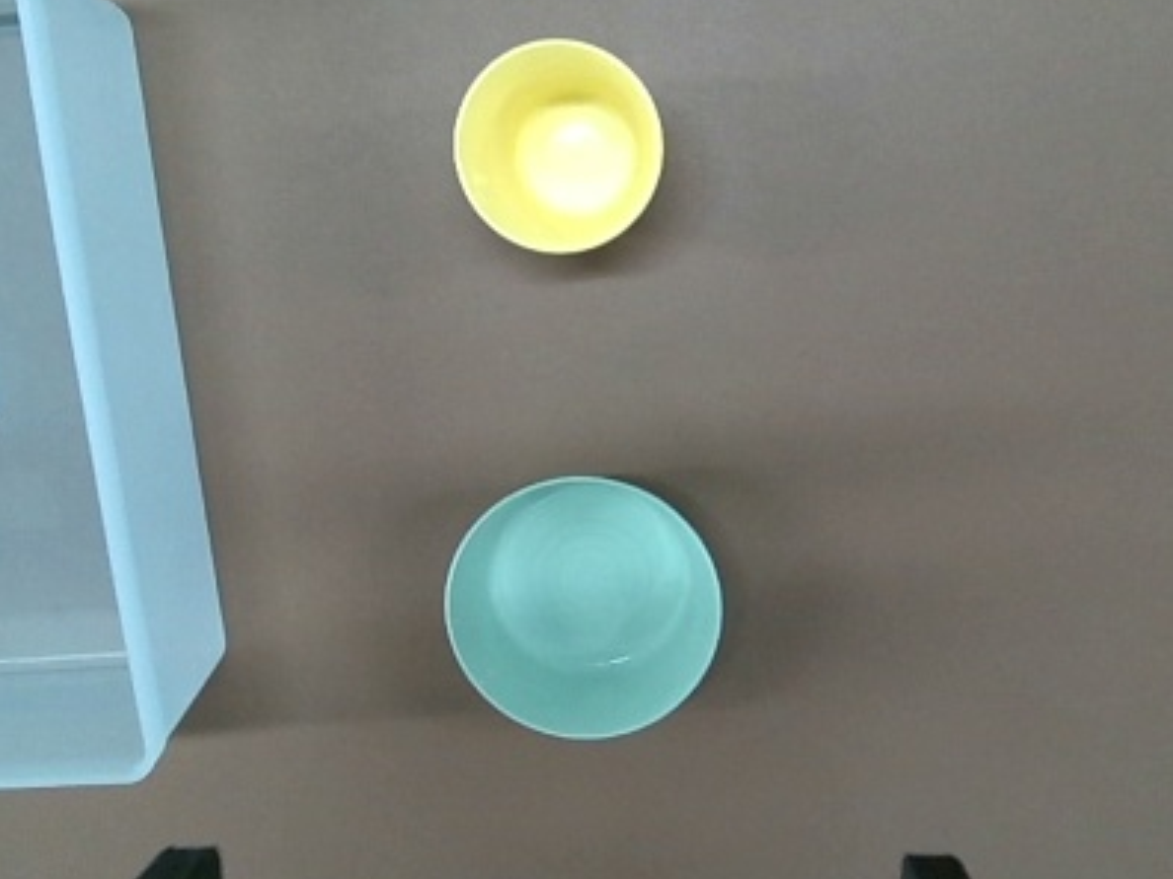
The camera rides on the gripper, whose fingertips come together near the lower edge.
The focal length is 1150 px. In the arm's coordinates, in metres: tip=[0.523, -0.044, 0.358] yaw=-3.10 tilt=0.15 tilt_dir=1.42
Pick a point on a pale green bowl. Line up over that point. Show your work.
Pale green bowl: at (585, 605)
Where the gripper would land: (639, 390)
Error right in the picture: about -0.027 m
Error up in the picture: about -0.102 m
Picture right, in the arm's axes = (cos(yaw), sin(yaw)) = (cos(-3.10), sin(-3.10)) = (-0.999, -0.042)
Picture up, in the arm's axes = (-sin(yaw), cos(yaw)) = (0.042, -0.999)
Move = error right * picture right + error up * picture up = -0.027 * (-0.999, -0.042) + (-0.102) * (0.042, -0.999) = (0.023, 0.103) m
New position = tip + move = (0.523, -0.044) + (0.023, 0.103) = (0.546, 0.059) m
Length of the move = sqrt(0.023^2 + 0.103^2) = 0.106 m
Lined up already (within 0.02 m)? 0.106 >= 0.02, so no
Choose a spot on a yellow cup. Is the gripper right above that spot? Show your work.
Yellow cup: at (558, 149)
Where the gripper would land: (639, 390)
Error right in the picture: about -0.033 m
Error up in the picture: about 0.107 m
Picture right, in the arm's axes = (cos(yaw), sin(yaw)) = (cos(-3.10), sin(-3.10)) = (-0.999, -0.042)
Picture up, in the arm's axes = (-sin(yaw), cos(yaw)) = (0.042, -0.999)
Move = error right * picture right + error up * picture up = -0.033 * (-0.999, -0.042) + 0.107 * (0.042, -0.999) = (0.037, -0.106) m
New position = tip + move = (0.523, -0.044) + (0.037, -0.106) = (0.560, -0.150) m
Length of the move = sqrt(0.037^2 + (-0.106)^2) = 0.112 m
Lined up (within 0.02 m)? 0.112 >= 0.02, so no
